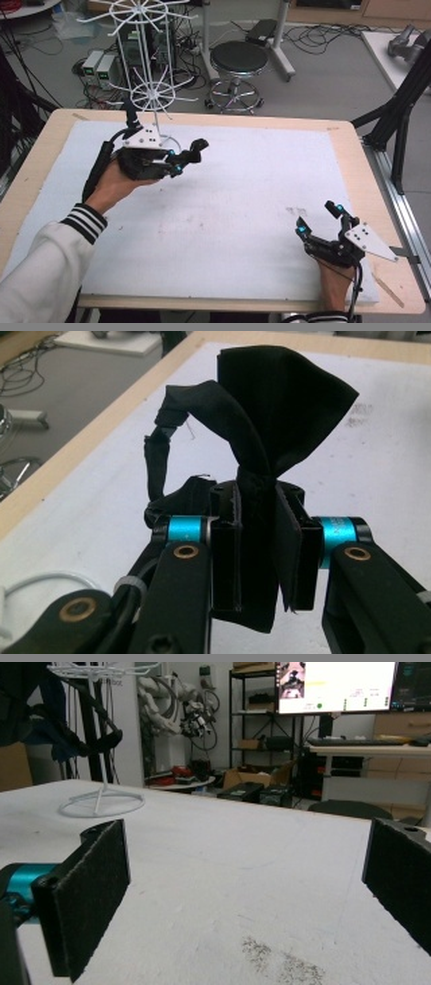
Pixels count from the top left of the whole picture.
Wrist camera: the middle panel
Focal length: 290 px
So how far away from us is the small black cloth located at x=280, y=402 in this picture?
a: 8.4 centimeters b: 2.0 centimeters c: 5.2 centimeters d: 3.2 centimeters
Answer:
a
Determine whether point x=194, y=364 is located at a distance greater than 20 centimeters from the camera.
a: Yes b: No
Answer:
a
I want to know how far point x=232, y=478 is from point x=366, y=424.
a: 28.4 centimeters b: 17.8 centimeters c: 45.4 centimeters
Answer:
b
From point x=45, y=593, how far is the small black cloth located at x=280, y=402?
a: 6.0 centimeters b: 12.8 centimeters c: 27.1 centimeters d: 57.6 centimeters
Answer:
c
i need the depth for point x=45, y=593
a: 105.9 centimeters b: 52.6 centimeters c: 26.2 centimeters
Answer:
c
